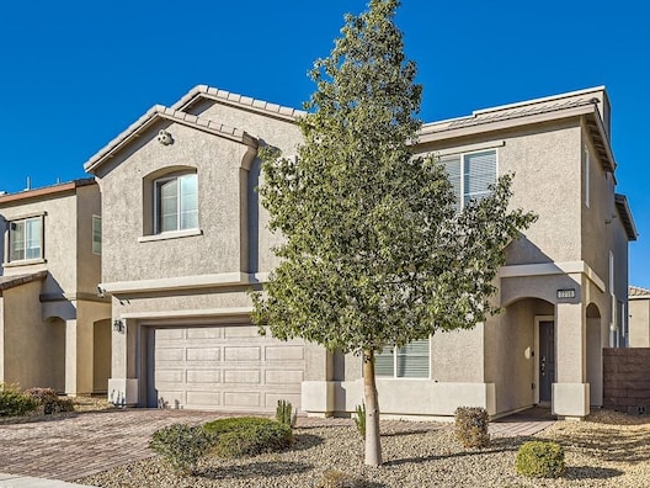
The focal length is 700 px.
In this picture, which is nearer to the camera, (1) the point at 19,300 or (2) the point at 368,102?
(2) the point at 368,102

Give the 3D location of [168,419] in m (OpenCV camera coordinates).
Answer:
(-3.59, 4.02, 16.07)

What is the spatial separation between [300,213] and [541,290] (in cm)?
750

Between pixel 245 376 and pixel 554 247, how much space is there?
812 cm

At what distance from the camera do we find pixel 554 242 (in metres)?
15.4

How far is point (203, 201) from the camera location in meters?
17.9

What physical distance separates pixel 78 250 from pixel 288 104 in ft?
29.9

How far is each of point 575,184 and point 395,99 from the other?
21.8ft

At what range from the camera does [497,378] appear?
50.7 feet

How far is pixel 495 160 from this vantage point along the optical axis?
1605 cm

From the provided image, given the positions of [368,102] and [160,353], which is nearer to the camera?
[368,102]

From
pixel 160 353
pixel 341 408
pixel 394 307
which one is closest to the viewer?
pixel 394 307

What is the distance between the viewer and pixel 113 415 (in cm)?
1692

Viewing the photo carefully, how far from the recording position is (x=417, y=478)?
943cm

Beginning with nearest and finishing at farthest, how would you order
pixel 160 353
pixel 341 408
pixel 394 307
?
pixel 394 307, pixel 341 408, pixel 160 353

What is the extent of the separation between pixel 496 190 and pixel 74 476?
7479mm

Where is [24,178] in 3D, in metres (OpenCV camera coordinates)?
(-11.24, -2.46, 26.32)

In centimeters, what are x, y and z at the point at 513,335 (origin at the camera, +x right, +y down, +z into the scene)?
(463, 224, 1702)

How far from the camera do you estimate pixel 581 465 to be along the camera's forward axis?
1005 cm

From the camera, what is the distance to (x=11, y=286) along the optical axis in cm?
2180

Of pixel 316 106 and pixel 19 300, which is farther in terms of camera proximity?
pixel 19 300

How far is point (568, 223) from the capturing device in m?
15.2

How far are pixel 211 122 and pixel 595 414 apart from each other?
11626mm
